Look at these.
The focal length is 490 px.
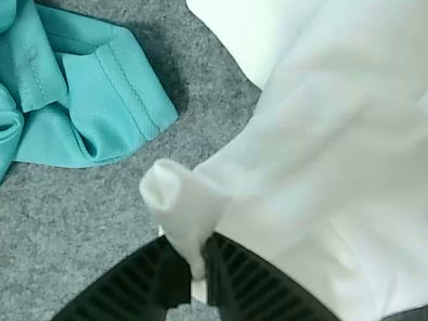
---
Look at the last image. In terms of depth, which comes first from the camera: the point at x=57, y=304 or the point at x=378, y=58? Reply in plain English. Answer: The point at x=378, y=58 is the nearer one.
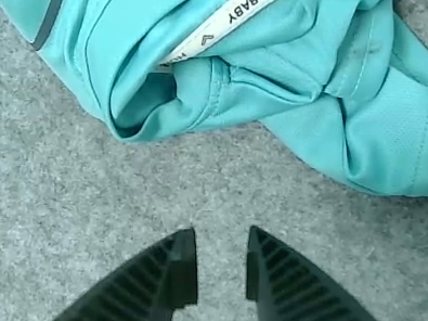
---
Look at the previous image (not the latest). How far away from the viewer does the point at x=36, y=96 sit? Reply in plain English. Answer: Its depth is about 205 millimetres.
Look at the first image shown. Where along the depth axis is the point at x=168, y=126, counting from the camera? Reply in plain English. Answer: Its depth is about 220 millimetres.
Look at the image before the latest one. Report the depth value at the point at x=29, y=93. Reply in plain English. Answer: 204 millimetres.
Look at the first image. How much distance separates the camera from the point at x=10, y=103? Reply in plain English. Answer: 200 millimetres.
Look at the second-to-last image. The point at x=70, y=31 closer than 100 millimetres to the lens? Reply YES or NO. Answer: NO
